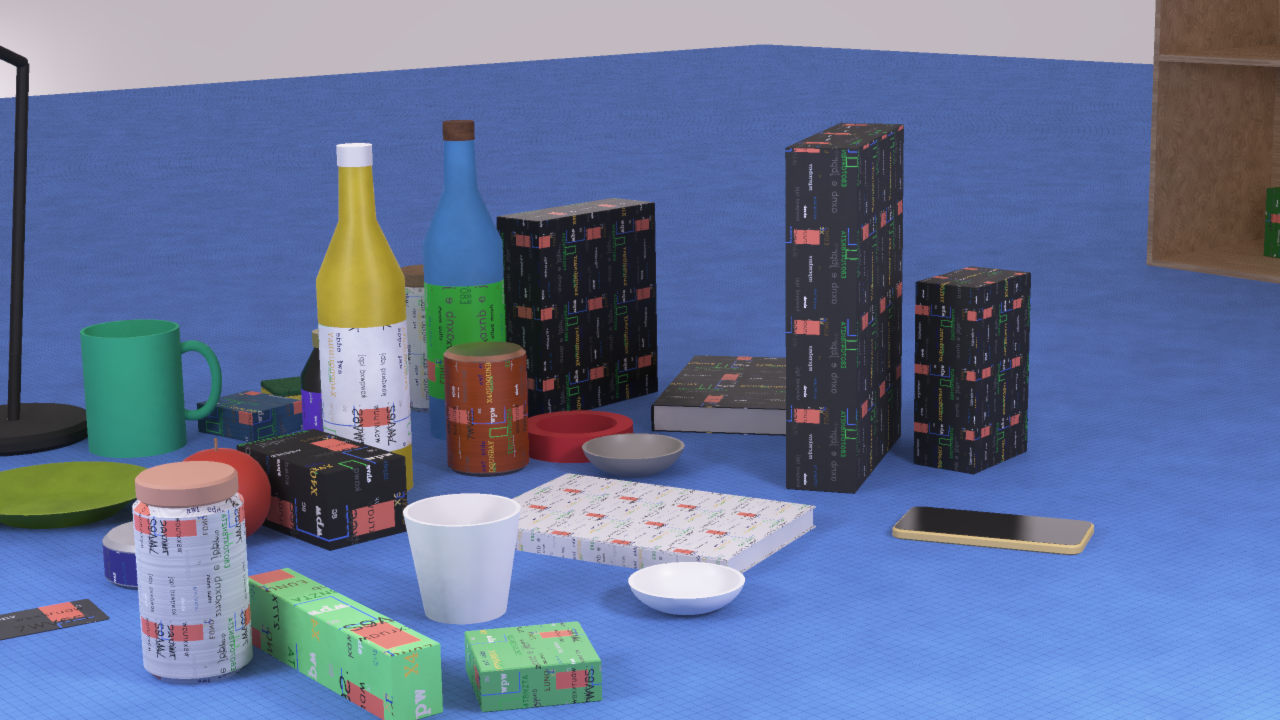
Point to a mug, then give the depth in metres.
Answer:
(139,387), 1.920 metres

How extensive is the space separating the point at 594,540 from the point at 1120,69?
202.47 inches

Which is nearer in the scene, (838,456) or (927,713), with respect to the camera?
(927,713)

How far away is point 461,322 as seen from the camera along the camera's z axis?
1.95 m

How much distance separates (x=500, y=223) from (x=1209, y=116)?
1.30m

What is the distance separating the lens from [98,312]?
266.2cm

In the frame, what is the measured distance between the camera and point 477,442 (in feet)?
6.01

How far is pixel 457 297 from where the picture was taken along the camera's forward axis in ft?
6.37

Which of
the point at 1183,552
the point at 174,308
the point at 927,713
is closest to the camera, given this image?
the point at 927,713

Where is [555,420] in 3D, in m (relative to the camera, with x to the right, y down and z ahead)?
(-0.080, 0.057, 1.962)

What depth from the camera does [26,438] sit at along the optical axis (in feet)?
6.38

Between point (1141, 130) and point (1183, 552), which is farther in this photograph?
point (1141, 130)

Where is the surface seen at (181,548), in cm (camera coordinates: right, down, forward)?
(-29.4, 12.1, 132.7)

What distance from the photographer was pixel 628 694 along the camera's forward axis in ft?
4.33

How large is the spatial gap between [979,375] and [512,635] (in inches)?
24.31

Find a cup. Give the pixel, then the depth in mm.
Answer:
[463, 554], 1438 mm

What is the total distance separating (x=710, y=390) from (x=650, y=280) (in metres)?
0.15

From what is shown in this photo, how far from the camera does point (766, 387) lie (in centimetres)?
205.5

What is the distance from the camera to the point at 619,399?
2118 mm
